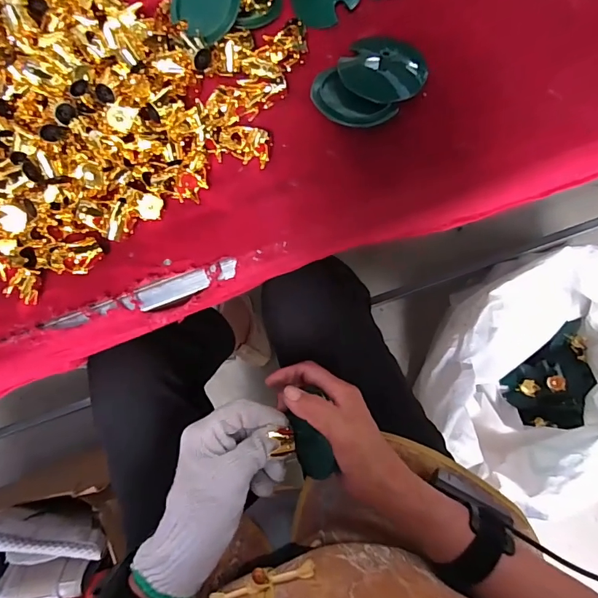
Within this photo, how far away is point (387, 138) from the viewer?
36.9 cm

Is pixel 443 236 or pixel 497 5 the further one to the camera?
pixel 443 236

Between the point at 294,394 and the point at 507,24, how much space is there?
0.371 metres

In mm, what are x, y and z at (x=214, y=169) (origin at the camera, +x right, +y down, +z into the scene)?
(-80, -122, 386)

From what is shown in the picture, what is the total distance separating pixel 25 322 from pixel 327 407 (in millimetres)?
297

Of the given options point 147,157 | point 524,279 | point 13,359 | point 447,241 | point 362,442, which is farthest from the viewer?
point 447,241

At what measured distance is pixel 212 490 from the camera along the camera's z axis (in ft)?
1.060

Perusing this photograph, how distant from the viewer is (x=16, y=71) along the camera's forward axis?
398 mm

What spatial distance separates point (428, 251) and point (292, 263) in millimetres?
843

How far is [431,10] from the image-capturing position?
1.276ft

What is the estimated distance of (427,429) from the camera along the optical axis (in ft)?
1.509

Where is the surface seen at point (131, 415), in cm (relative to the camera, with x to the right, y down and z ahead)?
(-20.3, 14.1, 49.6)

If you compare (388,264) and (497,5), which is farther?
(388,264)

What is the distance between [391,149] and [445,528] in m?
0.309

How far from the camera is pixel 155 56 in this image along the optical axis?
382mm

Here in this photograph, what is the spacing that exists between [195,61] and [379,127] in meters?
0.175

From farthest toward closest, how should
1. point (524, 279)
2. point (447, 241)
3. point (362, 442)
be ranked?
point (447, 241), point (524, 279), point (362, 442)

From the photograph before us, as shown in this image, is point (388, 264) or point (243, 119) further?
point (388, 264)

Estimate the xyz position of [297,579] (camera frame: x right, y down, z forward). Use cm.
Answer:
(-0.2, 19.8, 29.7)

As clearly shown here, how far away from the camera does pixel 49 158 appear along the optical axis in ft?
1.223

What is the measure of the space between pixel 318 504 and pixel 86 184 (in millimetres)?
371

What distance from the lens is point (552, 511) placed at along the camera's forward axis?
2.008 feet

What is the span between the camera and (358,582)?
0.943ft
